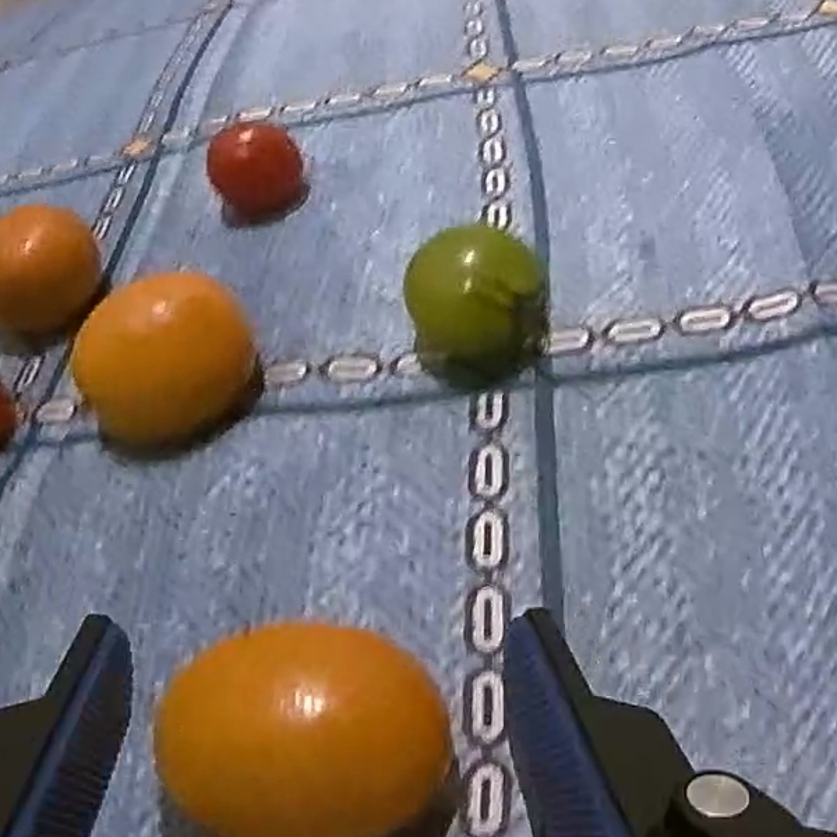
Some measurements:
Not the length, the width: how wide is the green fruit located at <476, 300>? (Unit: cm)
Around 2.9 cm
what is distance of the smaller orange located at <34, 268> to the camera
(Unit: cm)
Around 22.3 cm
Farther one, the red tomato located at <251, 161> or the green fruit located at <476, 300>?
The red tomato
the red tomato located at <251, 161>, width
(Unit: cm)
Around 2.8 cm
